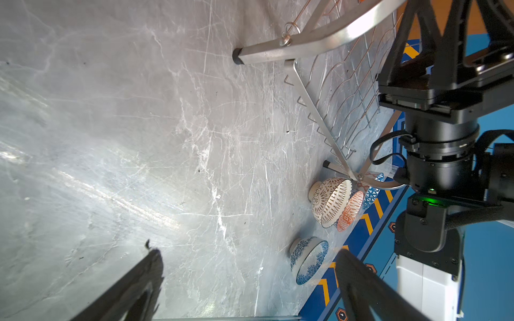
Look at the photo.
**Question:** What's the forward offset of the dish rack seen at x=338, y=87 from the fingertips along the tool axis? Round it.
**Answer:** 12 inches.

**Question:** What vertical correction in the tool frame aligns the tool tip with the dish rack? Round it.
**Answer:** Up by 2 inches.

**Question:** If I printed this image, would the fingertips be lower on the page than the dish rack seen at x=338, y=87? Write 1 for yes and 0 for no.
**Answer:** 1.

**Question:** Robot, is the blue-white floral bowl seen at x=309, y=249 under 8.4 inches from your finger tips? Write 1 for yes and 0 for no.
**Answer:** 0

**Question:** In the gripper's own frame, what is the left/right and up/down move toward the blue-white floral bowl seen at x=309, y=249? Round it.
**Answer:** Right by 5 inches, then down by 11 inches.

